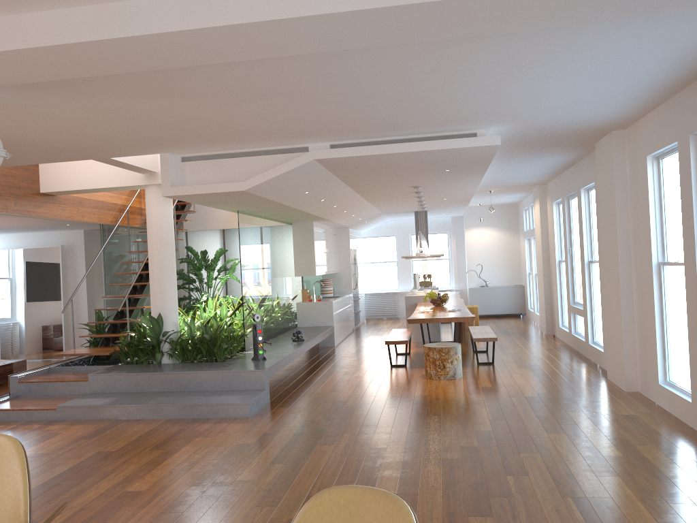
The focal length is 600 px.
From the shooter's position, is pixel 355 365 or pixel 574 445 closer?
pixel 574 445

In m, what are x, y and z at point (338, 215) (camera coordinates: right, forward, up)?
(-0.17, 10.68, 0.81)

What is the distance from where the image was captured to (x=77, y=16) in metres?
2.94

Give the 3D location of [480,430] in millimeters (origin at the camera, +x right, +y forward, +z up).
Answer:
(1120, 5135, -1439)

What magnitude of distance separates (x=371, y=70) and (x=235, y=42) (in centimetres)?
109

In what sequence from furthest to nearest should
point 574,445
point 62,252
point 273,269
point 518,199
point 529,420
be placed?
point 518,199, point 62,252, point 273,269, point 529,420, point 574,445

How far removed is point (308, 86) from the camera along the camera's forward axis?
13.6 feet

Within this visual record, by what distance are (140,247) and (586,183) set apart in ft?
23.5

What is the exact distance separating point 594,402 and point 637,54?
3.43 m

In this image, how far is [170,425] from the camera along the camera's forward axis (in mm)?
5863

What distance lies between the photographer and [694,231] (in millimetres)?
4669

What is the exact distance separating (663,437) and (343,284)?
9.08 m

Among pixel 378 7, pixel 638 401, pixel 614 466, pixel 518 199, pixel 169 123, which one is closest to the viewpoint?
pixel 378 7

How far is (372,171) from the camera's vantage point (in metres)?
7.01

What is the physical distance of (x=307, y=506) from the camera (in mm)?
2015

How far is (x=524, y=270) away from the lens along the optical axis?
561 inches

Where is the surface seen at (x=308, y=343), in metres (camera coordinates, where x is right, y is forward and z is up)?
(-0.58, 8.76, -1.19)

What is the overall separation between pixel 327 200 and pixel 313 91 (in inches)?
173

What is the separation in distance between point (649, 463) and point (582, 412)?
1.40m

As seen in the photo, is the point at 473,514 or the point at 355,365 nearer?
the point at 473,514

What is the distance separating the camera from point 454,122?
215 inches

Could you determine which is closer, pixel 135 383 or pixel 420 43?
pixel 420 43

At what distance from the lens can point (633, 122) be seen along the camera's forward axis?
19.4ft
